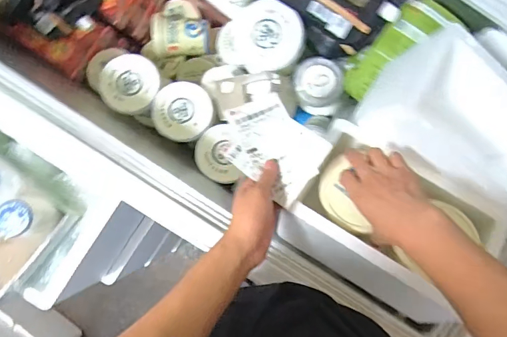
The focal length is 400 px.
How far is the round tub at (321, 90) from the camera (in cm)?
79.2
